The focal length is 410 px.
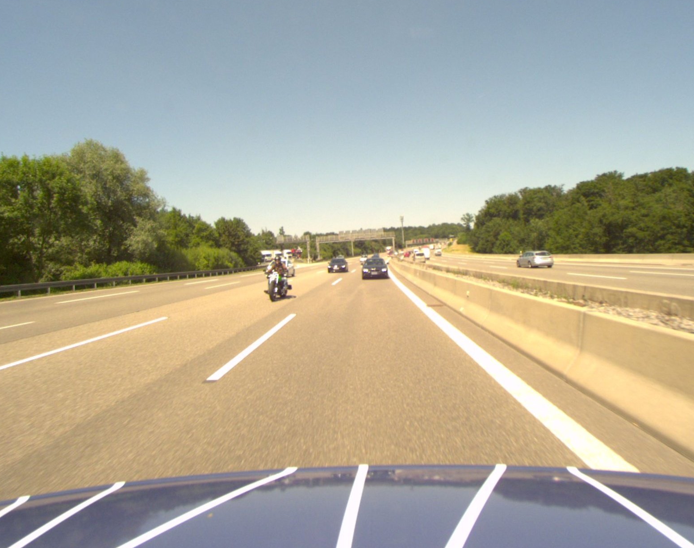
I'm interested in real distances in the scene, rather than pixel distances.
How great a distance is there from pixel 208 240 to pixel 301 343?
7324 cm

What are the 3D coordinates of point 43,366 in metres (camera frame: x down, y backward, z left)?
(1.52, -7.04, 5.01)

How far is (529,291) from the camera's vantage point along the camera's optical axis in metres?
10.2

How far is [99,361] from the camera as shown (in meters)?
7.20

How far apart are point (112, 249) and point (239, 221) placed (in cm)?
3382

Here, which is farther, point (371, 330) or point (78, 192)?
point (78, 192)

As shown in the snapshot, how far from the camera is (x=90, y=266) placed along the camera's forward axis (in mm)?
38432

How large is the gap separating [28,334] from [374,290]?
12.5m

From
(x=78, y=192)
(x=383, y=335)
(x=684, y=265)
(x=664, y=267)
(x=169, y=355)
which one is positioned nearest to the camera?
(x=169, y=355)

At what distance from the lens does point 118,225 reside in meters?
44.8

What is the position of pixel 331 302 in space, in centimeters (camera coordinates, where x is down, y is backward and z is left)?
(102, -1477, 52)

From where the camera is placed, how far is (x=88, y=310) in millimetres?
15293

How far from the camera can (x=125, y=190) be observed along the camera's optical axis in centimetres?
4544

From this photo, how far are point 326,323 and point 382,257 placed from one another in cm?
2138

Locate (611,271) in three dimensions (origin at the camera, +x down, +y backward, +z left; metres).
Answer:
(-0.14, -24.20, -16.22)

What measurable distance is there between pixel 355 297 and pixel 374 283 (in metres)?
7.55

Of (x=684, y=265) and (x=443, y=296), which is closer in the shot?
(x=443, y=296)

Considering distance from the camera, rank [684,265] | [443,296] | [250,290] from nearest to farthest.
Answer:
1. [443,296]
2. [250,290]
3. [684,265]

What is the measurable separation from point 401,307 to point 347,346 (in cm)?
530

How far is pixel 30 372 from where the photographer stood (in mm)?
6662

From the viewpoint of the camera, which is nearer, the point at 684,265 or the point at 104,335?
the point at 104,335

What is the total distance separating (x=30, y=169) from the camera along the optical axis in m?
28.8

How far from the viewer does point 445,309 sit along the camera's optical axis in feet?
38.0
